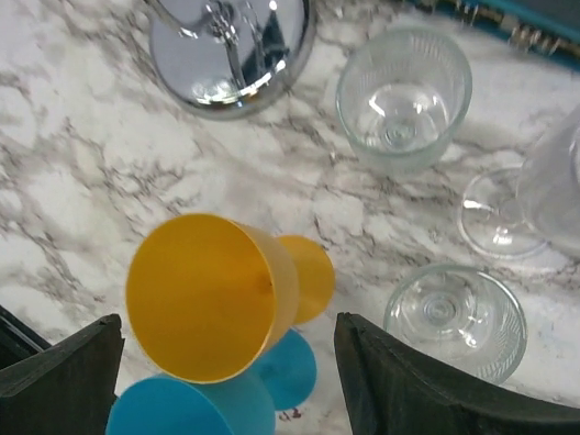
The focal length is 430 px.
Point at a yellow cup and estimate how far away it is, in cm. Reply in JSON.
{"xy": [213, 288], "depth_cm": 25.9}
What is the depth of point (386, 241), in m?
0.34
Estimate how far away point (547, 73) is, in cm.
29.4
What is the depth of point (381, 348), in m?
0.11
